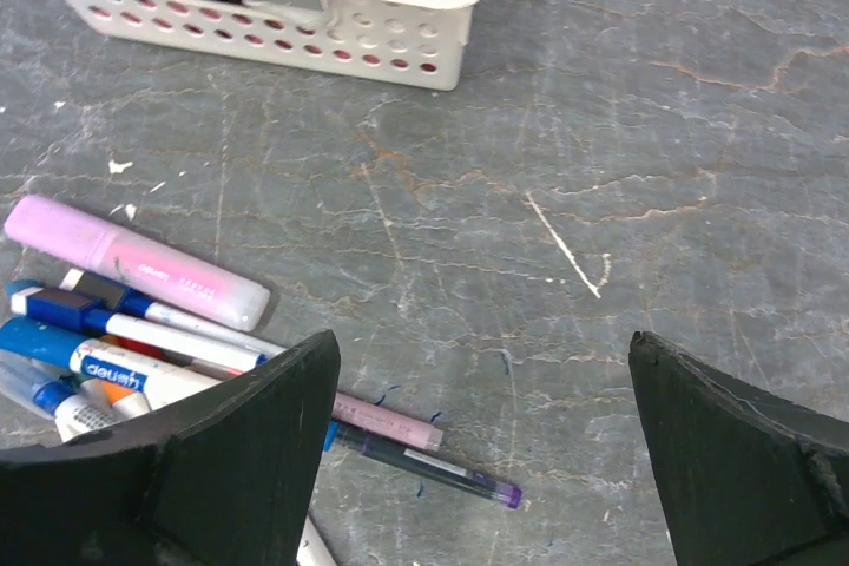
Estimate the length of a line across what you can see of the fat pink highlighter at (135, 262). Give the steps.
Actual size ≈ 2.2 cm
Opposite edges: (127, 284), (146, 238)
Size in the image = √((146 − 127)² + (284 − 238)²) = 50 px
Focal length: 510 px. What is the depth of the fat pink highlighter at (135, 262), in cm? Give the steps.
Depth = focal length × actual size / size in the image = 510 × 2.2 / 50 = 22.4 cm
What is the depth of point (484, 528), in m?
0.239
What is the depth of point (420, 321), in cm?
25.6
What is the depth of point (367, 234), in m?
0.263
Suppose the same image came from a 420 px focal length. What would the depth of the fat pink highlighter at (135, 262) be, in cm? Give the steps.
Depth = focal length × actual size / size in the image = 420 × 2.2 / 50 = 18.5 cm
